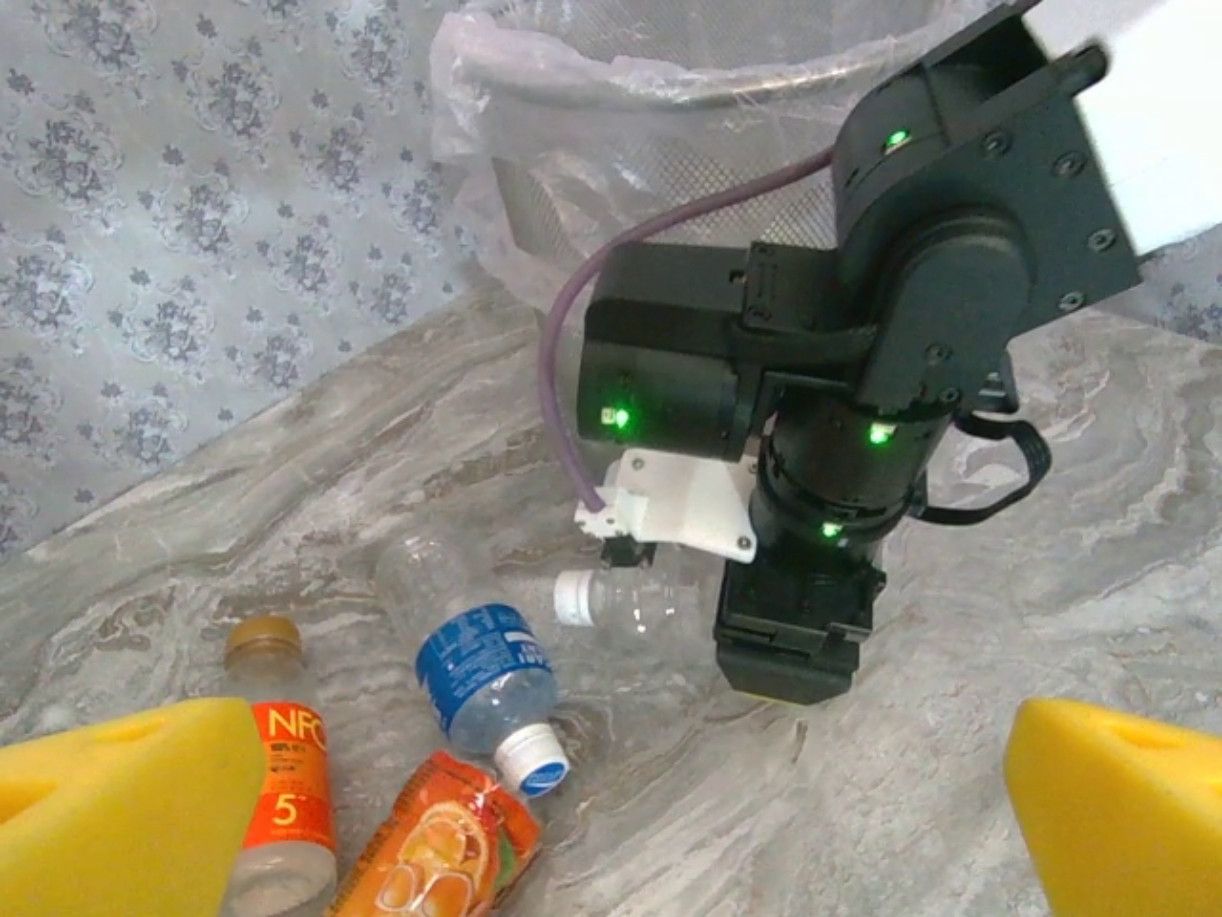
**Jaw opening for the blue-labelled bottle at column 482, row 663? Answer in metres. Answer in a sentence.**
The real-world width of the blue-labelled bottle at column 482, row 663 is close to 0.060 m.

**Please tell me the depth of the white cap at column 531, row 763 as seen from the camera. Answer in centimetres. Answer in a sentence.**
Seen from the camera, the white cap at column 531, row 763 lies at a depth of 34.7 cm.

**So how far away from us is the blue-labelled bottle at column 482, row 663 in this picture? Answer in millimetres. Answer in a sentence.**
Along the camera's viewing axis, the blue-labelled bottle at column 482, row 663 is 366 mm out.

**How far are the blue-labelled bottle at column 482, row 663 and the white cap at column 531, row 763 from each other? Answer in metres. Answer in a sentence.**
The distance of the blue-labelled bottle at column 482, row 663 from the white cap at column 531, row 763 is about 0.052 m.

